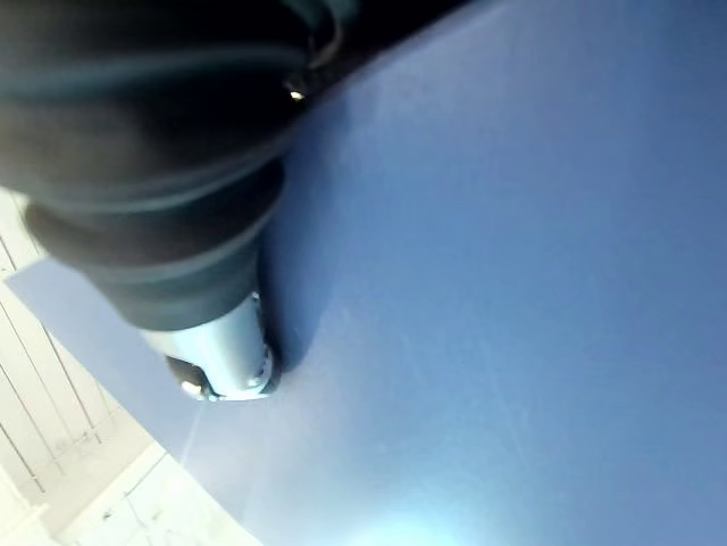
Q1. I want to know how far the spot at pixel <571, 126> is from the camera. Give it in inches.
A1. 2.7

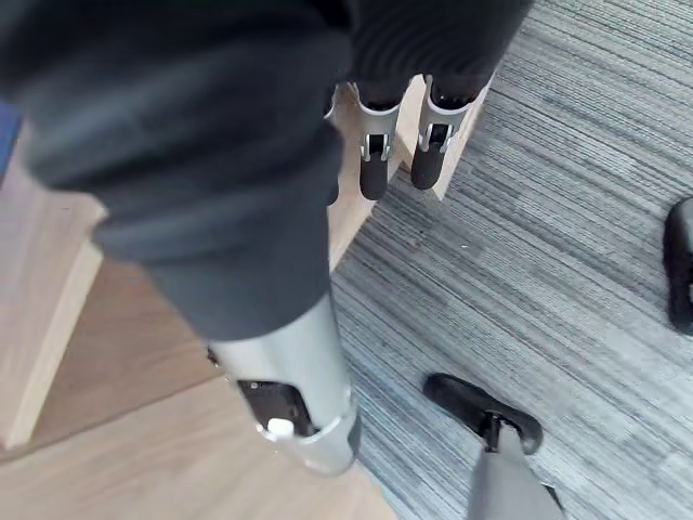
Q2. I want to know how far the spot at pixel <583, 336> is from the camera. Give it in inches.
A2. 19.9

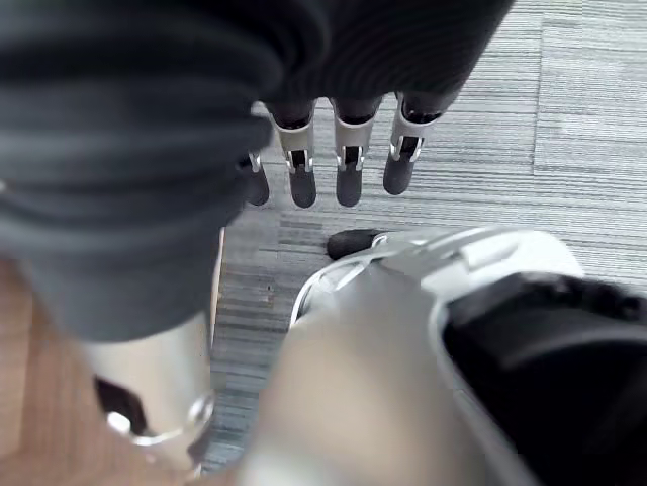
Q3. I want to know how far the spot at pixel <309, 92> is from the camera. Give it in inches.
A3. 3.0

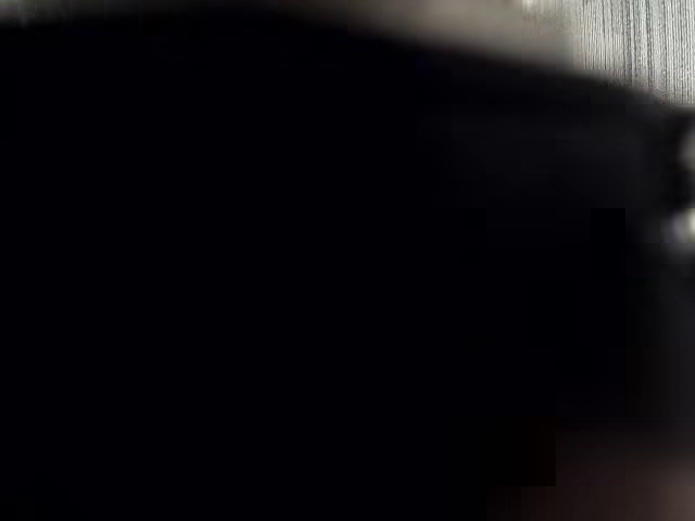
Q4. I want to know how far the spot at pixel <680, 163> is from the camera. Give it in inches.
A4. 3.6

